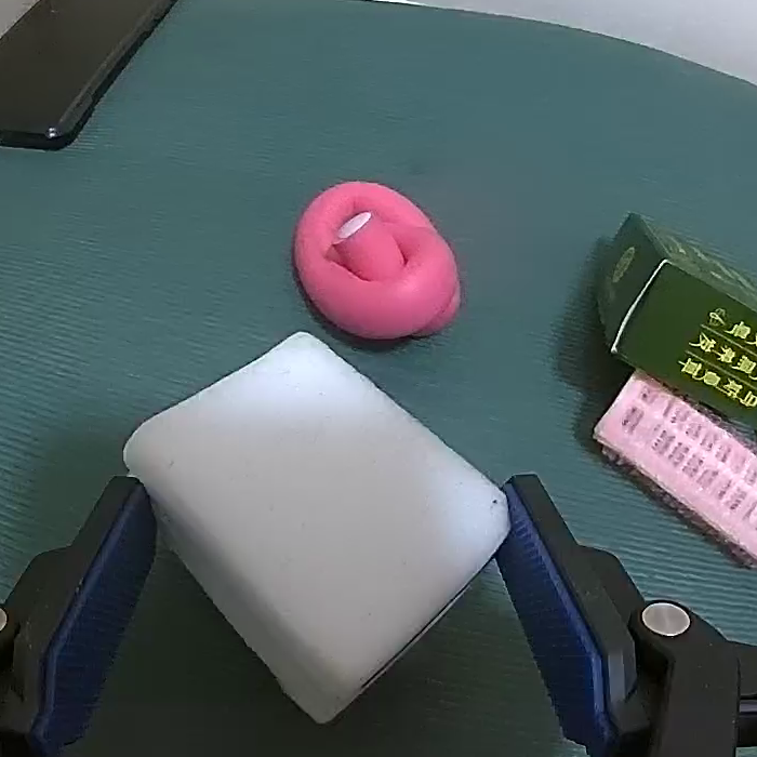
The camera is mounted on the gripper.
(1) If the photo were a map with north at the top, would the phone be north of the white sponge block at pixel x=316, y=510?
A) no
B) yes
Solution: B
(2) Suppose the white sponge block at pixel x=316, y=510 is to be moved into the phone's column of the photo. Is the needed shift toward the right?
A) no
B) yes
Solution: A
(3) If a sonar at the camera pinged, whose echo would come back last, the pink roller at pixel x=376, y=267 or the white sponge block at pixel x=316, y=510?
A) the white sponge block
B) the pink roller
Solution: B
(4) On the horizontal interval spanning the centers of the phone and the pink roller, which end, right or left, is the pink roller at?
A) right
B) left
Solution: A
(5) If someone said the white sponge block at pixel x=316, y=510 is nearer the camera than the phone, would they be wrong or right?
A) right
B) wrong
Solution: A
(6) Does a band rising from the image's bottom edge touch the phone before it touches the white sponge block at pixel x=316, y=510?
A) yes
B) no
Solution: B
